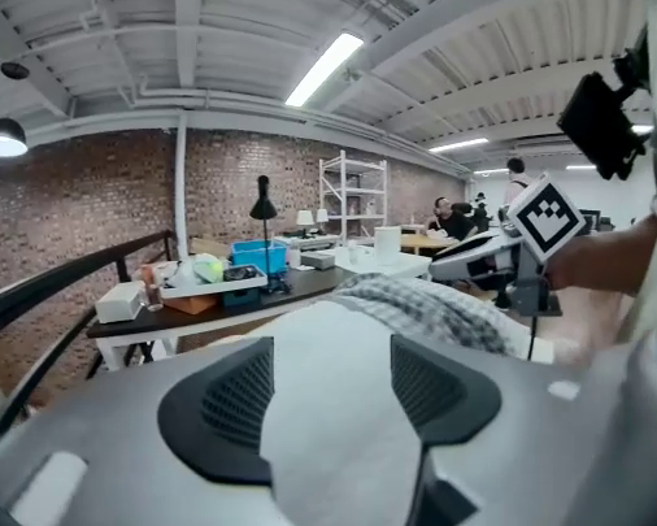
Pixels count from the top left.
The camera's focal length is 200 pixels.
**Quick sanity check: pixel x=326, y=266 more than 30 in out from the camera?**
Yes

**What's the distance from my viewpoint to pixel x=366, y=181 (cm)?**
That's 371.0 cm.

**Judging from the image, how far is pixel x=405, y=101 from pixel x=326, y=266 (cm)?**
About 333.3 cm apart.

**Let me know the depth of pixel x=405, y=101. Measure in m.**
The depth is 2.558 m.

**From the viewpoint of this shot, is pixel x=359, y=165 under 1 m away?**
No

